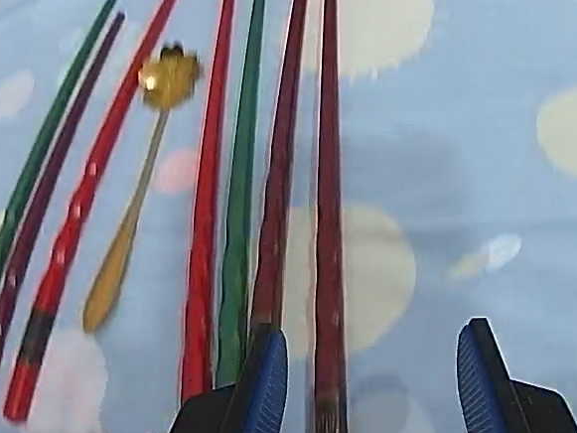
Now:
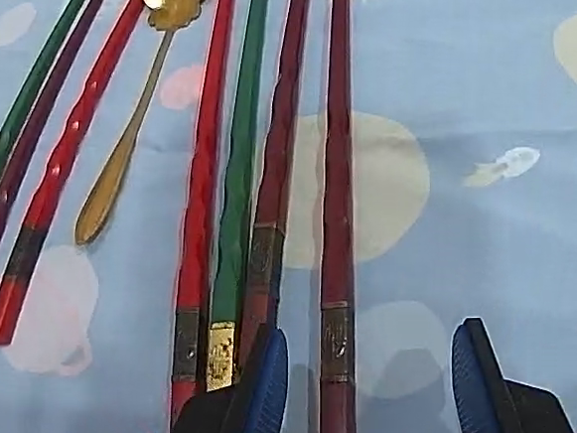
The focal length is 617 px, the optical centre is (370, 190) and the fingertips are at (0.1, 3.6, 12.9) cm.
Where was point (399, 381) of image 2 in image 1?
out of view
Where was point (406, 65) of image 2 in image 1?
[393, 151]
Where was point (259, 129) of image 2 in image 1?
[253, 217]
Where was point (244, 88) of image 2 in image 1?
[238, 174]
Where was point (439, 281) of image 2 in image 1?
[425, 372]
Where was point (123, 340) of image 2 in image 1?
[133, 425]
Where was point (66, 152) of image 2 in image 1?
[69, 236]
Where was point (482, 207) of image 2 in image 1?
[466, 297]
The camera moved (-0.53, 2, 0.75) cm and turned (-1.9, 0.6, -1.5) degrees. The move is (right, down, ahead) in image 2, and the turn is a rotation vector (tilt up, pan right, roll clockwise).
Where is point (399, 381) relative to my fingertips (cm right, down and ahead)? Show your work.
In image 1: out of view, so can't triangulate
Depth ≈ 13.6 cm
Right of the camera ≈ 0.7 cm
Down from the camera ≈ 4.4 cm
From the fingertips = (right, down, depth) − fingertips = (0.7, 4.4, 13.6) − (0.1, 3.6, 12.9) = (0.6, 0.8, 0.7) cm
Between the fingers? yes
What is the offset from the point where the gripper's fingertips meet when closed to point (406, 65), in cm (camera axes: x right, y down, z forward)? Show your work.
In image 1: (393, 151)
Lens distortion: small
Corrected for the turn = (393, 151) rotated by (1.9, -0.6, 1.5) degrees = (388, 131)
Parallax in y = 131 − 65 = 66 px
Pixels from centre = 131 − 190 = -59 px
Depth = (focal length × move down − pixels from centre × move ahead) / parallax = (617 × 2 − (-59) × 0.75) / 66 = (1234 − (-44.25)) / 66 = 1278.25 / 66 = 19.4 cm
Right of the camera = (x − centre x) × depth / focal length = (406 − 370) × 19.4 / 617 = 1.1 cm
Down from the camera = (y − centre y) × depth / focal length = (65 − 190) × 19.4 / 617 = -3.9 cm
From the fingertips = (right, down, depth) − fingertips = (1.1, -3.9, 19.4) − (0.1, 3.6, 12.9) = (1.0, -7.5, 6.5) cm
Between the fingers? no
